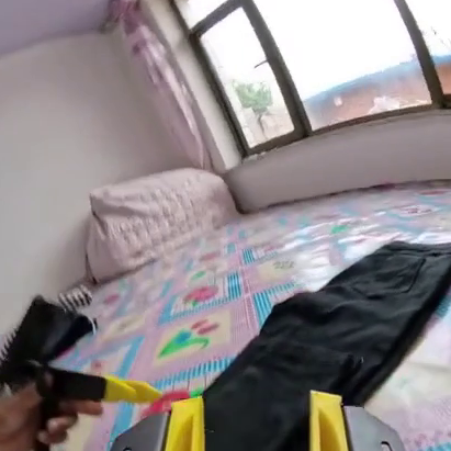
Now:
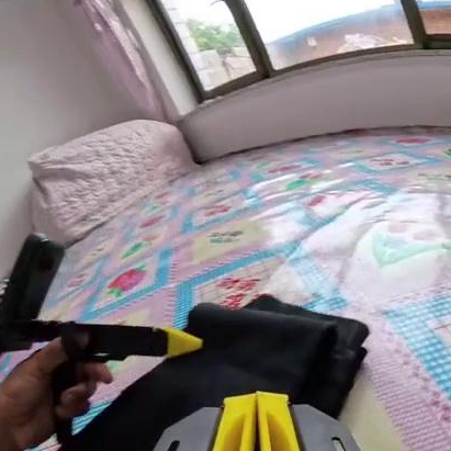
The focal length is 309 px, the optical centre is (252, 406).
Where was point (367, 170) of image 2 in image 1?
[398, 217]
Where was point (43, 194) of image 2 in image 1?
[102, 227]
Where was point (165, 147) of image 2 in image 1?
[212, 196]
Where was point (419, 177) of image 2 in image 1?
[440, 220]
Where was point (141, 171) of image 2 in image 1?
[190, 216]
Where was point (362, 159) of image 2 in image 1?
[393, 209]
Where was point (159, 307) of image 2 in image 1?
[239, 311]
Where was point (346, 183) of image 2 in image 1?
[382, 227]
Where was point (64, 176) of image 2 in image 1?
[122, 212]
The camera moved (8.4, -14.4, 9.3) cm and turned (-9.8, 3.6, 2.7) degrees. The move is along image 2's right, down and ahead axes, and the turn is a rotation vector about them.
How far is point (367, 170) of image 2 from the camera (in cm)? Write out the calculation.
Same point in image 1: (398, 217)
Lens distortion: too large to triangulate
Depth: about 67.2 cm
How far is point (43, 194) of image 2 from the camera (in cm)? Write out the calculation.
Same point in image 1: (102, 227)
Lens distortion: too large to triangulate
Depth: about 126.1 cm
